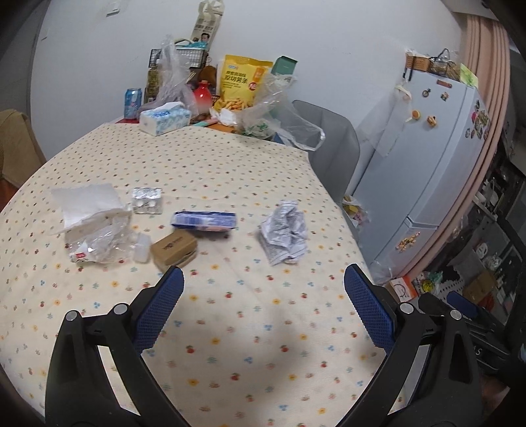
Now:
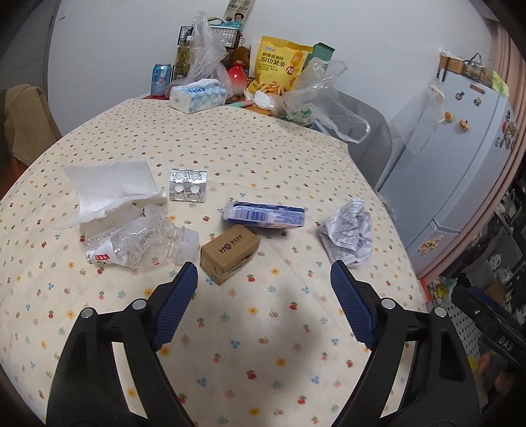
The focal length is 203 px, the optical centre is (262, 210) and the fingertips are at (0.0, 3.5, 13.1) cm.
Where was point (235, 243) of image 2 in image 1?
[176, 242]
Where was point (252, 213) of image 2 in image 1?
[189, 219]
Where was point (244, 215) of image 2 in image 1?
[182, 220]
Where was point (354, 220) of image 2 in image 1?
[282, 220]
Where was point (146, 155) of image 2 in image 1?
[117, 177]
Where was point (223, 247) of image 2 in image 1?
[166, 246]
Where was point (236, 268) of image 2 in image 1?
[178, 263]
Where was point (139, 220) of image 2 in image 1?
[107, 228]
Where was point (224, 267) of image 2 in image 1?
[166, 261]
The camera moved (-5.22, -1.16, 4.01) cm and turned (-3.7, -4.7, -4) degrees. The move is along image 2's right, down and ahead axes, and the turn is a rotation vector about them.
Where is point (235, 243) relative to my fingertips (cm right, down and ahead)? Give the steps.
Same point in image 1: (176, 242)
Lens distortion: too large to triangulate
Depth ≈ 16.2 cm
Right of the camera = (x - centre x) * depth / focal length = (235 - 262) * 16.2 / 203 = -2.2 cm
Down from the camera = (y - centre y) * depth / focal length = (243 - 210) * 16.2 / 203 = 2.6 cm
From the fingertips = (right, down, depth) - fingertips = (-2.2, 2.6, 16.2) - (0.0, 3.5, 13.1) = (-2.2, -0.9, 3.1) cm
Between the fingers? no
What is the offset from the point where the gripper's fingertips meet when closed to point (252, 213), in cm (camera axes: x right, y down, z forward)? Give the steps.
Same point in image 1: (189, 219)
Lens distortion: too large to triangulate
Depth ≈ 17.2 cm
Right of the camera = (x - centre x) * depth / focal length = (252 - 262) * 17.2 / 203 = -0.8 cm
Down from the camera = (y - centre y) * depth / focal length = (213 - 210) * 17.2 / 203 = 0.3 cm
From the fingertips = (right, down, depth) - fingertips = (-0.8, 0.3, 17.2) - (0.0, 3.5, 13.1) = (-0.8, -3.2, 4.1) cm
Between the fingers? no
